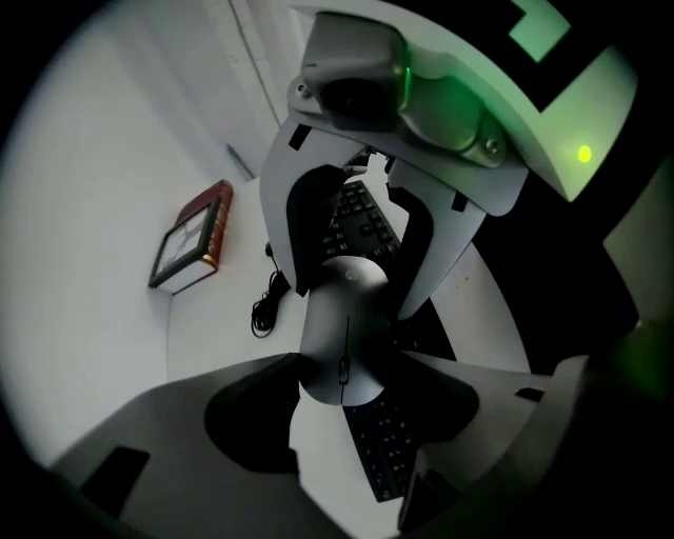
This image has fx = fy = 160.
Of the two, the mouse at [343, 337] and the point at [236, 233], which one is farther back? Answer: The point at [236, 233]
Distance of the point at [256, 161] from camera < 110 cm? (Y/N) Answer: Y
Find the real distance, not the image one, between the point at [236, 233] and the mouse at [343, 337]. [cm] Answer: 33.0 cm
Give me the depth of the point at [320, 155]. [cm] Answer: 7.4 cm
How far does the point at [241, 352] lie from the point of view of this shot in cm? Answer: 19.7 cm
